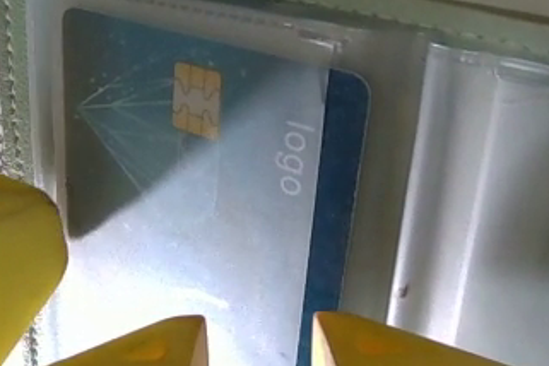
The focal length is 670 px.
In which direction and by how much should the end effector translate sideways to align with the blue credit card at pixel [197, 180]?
left by 1.0 centimetres
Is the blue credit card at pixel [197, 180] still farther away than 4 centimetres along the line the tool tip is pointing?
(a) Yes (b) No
(b)
